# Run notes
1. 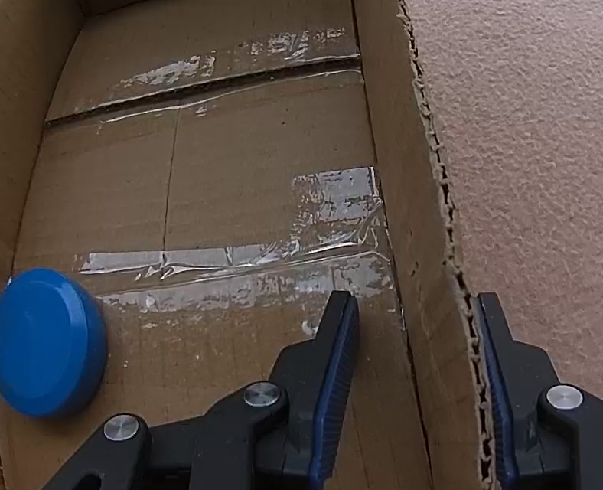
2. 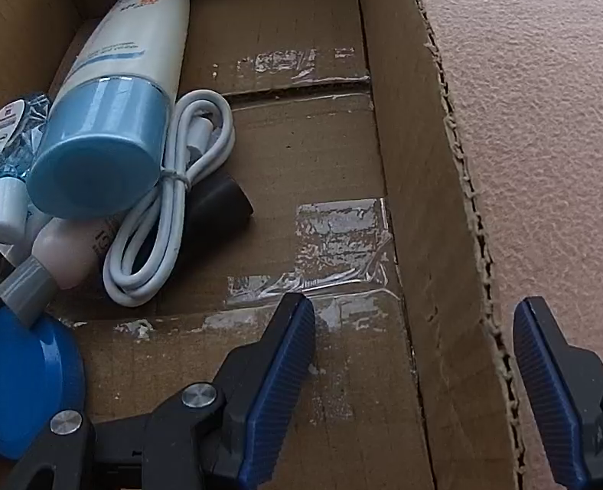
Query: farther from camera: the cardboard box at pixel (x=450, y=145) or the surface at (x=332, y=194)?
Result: the surface at (x=332, y=194)
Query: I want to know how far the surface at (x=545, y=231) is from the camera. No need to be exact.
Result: 0.14 m
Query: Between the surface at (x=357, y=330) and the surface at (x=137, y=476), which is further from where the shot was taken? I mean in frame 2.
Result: the surface at (x=357, y=330)
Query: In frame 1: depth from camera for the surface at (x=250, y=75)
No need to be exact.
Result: 0.18 m
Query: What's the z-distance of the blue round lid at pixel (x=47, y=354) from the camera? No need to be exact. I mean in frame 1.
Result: 0.14 m
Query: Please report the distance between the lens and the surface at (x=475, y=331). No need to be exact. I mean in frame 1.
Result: 0.08 m
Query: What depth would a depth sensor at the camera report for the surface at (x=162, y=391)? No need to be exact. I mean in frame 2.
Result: 0.14 m
